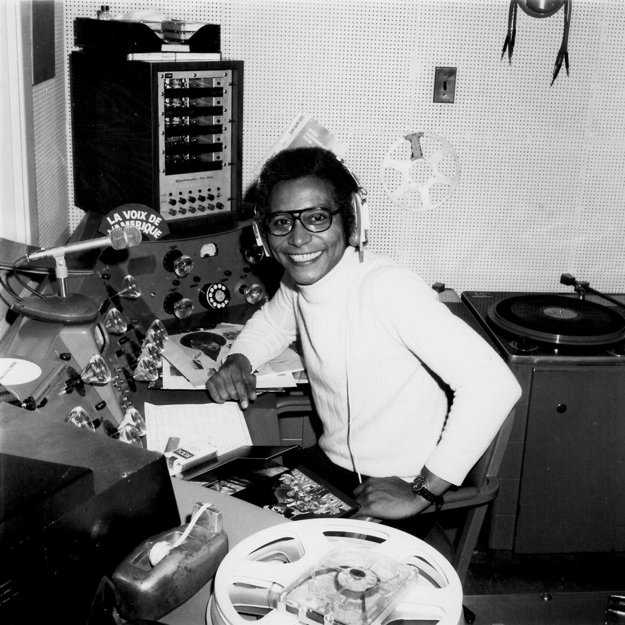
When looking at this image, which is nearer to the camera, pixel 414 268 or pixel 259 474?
pixel 259 474

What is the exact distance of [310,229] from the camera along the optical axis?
5.60 ft

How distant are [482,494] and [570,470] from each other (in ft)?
2.98

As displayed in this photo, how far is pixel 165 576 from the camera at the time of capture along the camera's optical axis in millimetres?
938

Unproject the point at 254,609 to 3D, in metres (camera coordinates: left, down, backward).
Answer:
(0.08, 0.41, -0.98)

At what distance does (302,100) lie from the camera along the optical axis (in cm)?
257

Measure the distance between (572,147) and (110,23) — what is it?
1699mm

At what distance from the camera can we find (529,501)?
2416 mm

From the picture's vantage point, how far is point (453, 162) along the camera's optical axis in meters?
2.68

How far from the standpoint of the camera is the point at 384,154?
265 centimetres

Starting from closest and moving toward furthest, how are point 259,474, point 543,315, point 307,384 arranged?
1. point 259,474
2. point 307,384
3. point 543,315

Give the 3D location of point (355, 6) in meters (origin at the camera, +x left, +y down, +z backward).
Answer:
(-0.15, -1.06, -2.47)

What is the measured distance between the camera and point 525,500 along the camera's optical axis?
2.41 metres

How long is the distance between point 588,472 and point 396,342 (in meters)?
1.09

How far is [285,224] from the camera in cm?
172

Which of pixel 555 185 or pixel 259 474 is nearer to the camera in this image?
pixel 259 474

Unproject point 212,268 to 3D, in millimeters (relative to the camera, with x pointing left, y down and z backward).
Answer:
(319, -141, -2283)

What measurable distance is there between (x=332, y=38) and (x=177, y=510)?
1928mm

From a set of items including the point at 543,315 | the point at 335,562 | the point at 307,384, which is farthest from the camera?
the point at 543,315

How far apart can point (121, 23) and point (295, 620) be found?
1.78 metres

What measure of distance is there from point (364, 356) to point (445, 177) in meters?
1.18

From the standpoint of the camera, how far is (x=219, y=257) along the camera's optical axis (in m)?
2.28

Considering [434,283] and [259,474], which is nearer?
[259,474]
